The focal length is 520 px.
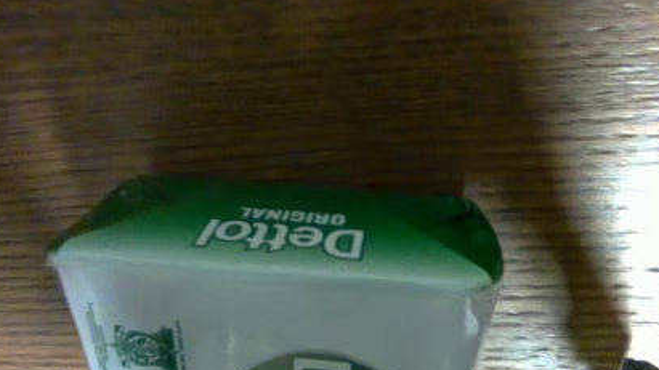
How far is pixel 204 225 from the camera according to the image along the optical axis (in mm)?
71

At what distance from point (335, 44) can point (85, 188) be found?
4.9cm

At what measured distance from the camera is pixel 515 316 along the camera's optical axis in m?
0.091

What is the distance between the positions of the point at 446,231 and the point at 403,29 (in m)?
0.029

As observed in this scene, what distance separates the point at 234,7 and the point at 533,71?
43 millimetres

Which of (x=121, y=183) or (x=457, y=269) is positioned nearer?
(x=457, y=269)

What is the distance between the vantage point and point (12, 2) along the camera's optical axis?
0.078 metres

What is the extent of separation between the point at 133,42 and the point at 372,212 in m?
0.043

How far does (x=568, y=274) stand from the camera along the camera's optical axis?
8.7 cm

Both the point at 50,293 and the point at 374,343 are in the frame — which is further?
the point at 50,293

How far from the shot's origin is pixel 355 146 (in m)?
0.081

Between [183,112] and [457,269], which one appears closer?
[457,269]

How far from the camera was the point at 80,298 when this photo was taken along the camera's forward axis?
0.068m

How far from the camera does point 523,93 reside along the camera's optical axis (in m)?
0.075

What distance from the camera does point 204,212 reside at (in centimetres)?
7.4

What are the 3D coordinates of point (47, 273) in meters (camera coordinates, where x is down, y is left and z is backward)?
(0.016, 0.051, -0.099)

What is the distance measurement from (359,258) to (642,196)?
0.049 metres

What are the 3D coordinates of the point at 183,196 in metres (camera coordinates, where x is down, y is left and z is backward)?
(0.002, 0.021, -0.079)

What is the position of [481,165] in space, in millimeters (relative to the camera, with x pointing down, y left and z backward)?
(-3, -24, -80)

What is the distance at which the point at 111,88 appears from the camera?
82 millimetres
